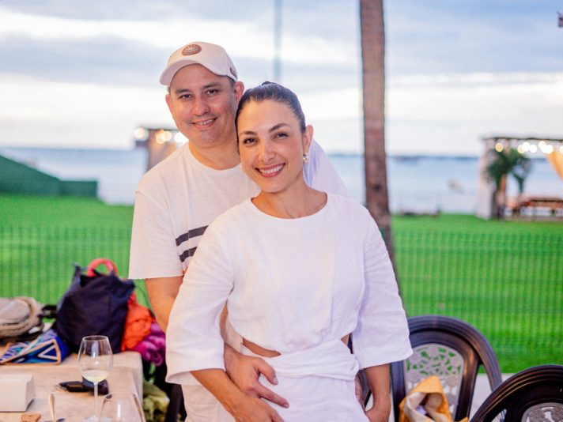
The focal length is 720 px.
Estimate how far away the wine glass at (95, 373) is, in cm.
271.5
